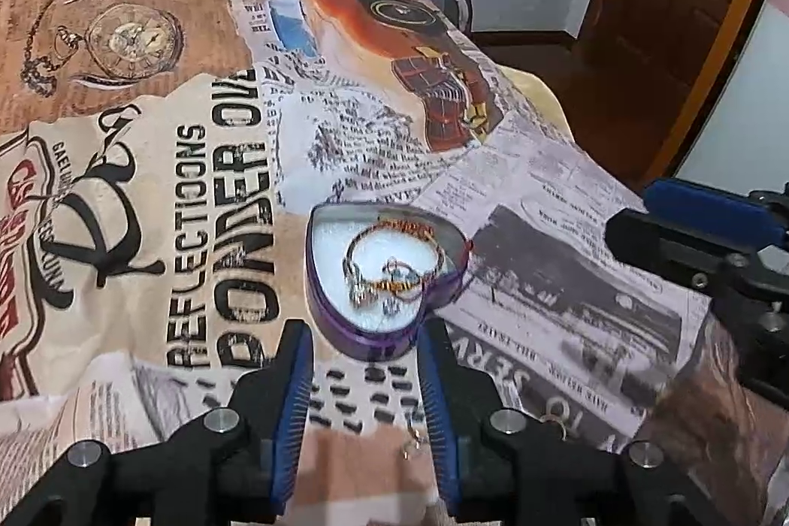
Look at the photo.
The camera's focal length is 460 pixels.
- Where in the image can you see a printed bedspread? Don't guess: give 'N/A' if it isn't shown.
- column 156, row 200
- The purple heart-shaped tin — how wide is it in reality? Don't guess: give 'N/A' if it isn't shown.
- 3.7 inches
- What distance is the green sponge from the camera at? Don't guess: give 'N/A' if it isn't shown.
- N/A
